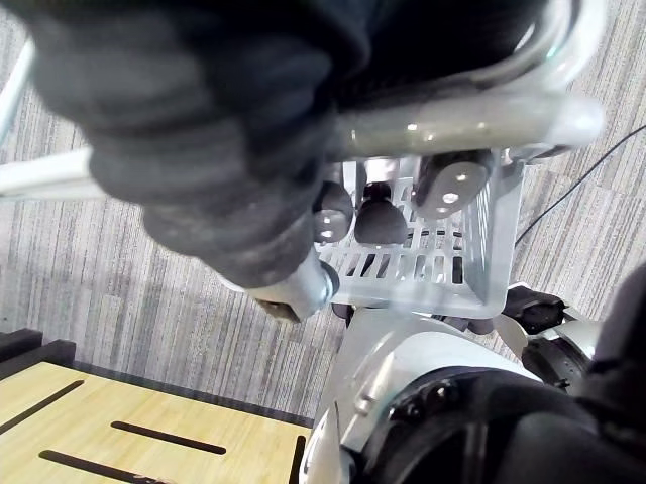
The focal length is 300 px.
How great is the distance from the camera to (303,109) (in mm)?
55

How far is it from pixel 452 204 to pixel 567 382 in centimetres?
31.8

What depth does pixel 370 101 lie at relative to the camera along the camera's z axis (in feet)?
0.212

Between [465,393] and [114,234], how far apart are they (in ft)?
2.686

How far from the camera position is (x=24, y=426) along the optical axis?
0.495 meters

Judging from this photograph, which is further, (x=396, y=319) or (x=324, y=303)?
(x=396, y=319)

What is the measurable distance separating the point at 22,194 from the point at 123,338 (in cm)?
79.2

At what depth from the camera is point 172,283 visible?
723mm

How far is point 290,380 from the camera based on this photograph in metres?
0.739

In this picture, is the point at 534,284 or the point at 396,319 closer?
the point at 396,319

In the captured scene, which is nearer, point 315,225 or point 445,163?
point 445,163

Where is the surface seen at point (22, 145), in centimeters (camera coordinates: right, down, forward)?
(-68.5, -25.6, 70.6)

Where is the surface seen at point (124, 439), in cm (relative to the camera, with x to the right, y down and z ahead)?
(-32.6, 31.7, 52.3)

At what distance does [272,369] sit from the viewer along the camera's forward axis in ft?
2.419

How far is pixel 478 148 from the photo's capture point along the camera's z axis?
0.214ft

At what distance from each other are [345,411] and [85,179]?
0.124 metres

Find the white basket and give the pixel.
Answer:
(424,268)

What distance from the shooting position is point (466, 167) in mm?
77
